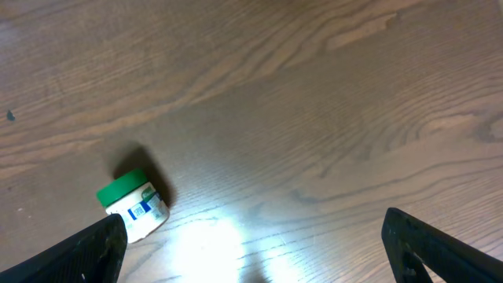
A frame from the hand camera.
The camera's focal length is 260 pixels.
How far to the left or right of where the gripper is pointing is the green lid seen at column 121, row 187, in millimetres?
Left 167 mm
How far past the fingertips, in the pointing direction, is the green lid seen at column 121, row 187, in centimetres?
About 20.1 cm
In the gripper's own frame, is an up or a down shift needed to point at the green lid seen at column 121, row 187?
Down
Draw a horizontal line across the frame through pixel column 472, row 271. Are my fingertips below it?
No
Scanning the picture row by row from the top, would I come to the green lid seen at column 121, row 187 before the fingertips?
Yes
